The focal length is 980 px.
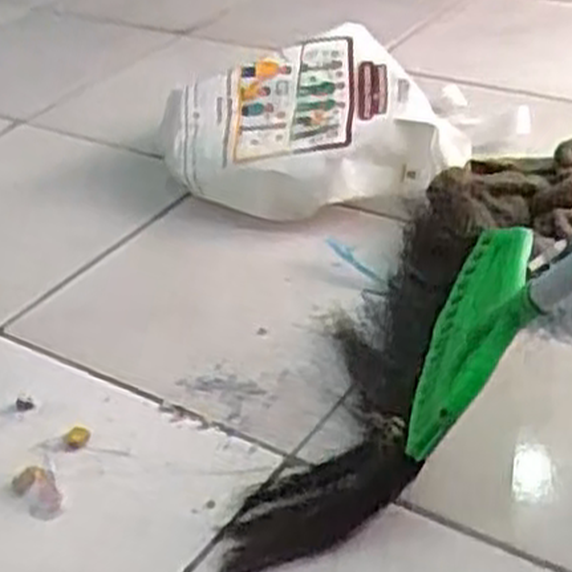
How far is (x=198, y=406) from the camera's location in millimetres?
723

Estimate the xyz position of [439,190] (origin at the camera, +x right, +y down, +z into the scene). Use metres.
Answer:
(0.142, -0.088, 0.902)

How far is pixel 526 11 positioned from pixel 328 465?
0.98 m

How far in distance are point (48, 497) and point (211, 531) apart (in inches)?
4.58

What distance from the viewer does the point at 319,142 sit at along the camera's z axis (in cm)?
91.3

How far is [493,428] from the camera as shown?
2.157ft

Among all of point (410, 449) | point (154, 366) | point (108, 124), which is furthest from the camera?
point (108, 124)

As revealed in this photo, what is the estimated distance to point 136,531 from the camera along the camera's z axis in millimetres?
625

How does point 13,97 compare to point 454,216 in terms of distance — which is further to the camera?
point 13,97

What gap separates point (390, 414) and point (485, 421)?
2.54 inches

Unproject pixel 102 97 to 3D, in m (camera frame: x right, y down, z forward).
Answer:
(-0.215, -0.221, 1.151)

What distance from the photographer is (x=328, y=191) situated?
0.93 meters

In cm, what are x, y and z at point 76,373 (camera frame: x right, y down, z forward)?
(-16.4, 6.8, 76.9)

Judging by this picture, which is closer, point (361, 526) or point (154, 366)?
point (361, 526)

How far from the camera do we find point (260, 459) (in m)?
0.68

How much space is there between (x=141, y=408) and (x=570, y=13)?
3.319 feet

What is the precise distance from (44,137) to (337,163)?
0.45 m

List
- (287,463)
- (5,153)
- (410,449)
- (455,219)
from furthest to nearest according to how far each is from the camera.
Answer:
(5,153)
(455,219)
(287,463)
(410,449)

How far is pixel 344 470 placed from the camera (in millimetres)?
632

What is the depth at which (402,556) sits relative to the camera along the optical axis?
0.60m

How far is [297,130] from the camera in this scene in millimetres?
936

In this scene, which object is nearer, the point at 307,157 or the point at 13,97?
the point at 307,157

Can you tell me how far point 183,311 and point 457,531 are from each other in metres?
0.31
